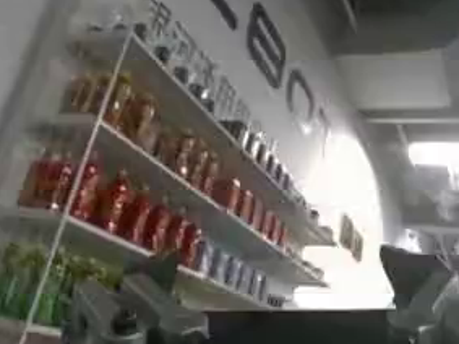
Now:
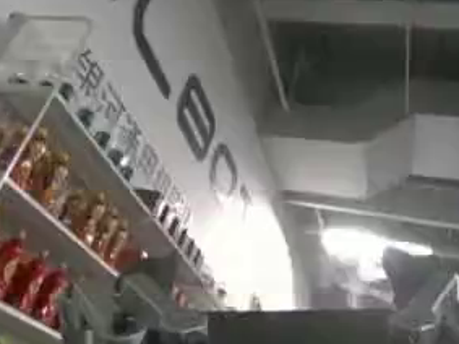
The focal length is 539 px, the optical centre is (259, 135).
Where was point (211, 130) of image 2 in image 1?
[282, 56]
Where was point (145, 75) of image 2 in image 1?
[210, 9]
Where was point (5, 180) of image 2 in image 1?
[100, 123]
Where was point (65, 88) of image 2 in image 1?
[140, 29]
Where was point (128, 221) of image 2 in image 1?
[217, 152]
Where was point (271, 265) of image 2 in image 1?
[357, 184]
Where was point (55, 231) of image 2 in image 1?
[152, 167]
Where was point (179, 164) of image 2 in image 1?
[255, 94]
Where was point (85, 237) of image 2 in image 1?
[179, 171]
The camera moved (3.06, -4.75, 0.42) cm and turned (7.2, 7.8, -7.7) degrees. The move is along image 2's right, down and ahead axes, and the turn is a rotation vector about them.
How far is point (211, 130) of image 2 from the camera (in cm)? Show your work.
In image 1: (282, 56)
Lens distortion: small
Corrected for the turn = (282, 56) rotated by (-7.2, -7.8, 7.7) degrees = (215, 123)
Parallax in y = 123 - 130 = -7 px, too small to triangulate
Depth ≈ 408.4 cm
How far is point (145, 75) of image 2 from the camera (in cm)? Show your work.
In image 1: (210, 9)
Lens distortion: small
Corrected for the turn = (210, 9) rotated by (-7.2, -7.8, 7.7) degrees = (150, 67)
Parallax in y = 67 - 75 = -8 px, too small to triangulate
Depth ≈ 306.2 cm
